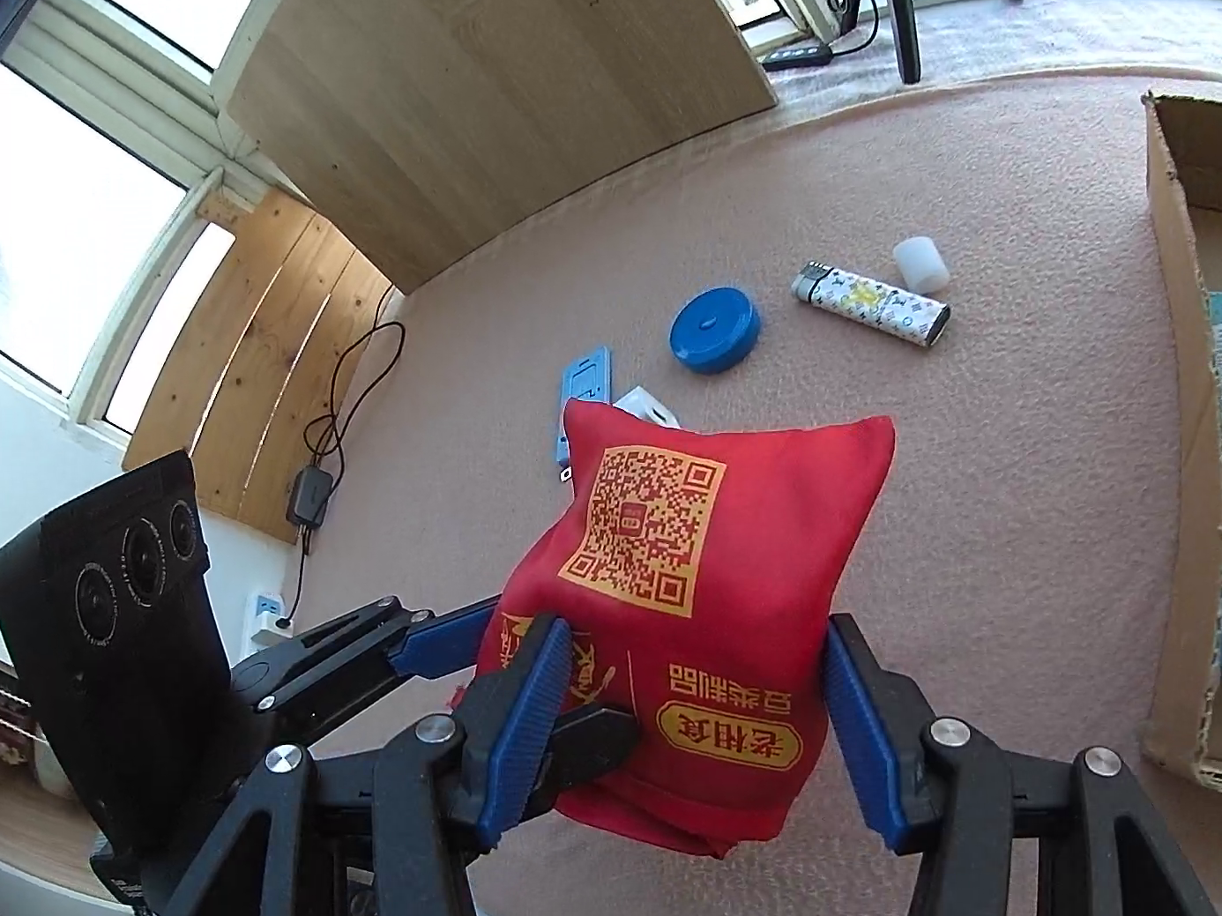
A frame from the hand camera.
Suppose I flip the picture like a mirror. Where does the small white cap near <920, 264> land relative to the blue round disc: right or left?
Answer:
left
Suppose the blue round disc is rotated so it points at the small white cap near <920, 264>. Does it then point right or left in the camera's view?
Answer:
right
